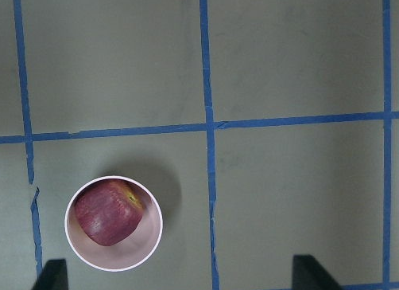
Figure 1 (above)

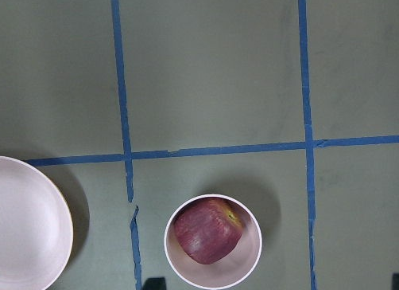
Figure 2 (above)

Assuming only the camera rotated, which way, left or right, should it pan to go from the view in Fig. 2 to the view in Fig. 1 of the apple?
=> right
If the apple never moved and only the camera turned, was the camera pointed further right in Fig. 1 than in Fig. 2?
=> yes
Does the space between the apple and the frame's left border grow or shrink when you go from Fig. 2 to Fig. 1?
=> shrink
